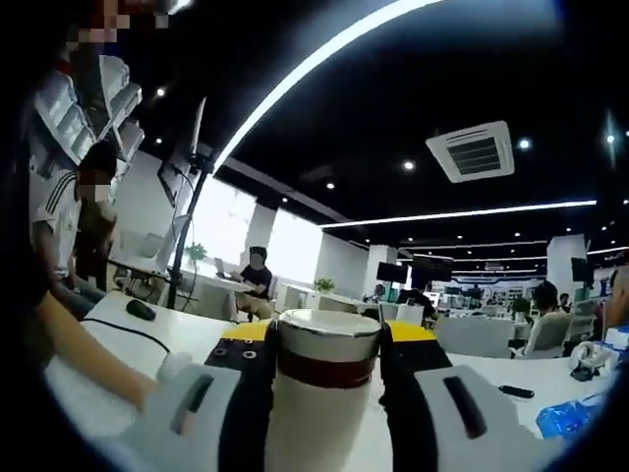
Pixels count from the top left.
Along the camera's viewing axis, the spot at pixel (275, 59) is 1.6 meters out.
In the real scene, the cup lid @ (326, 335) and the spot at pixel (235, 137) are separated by 3.0 meters, point to point.
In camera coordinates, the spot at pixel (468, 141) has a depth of 1.7 meters.
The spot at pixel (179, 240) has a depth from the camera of 0.7 meters.
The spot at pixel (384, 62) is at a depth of 1.5 meters.
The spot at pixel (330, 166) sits 3.5 meters from the camera.
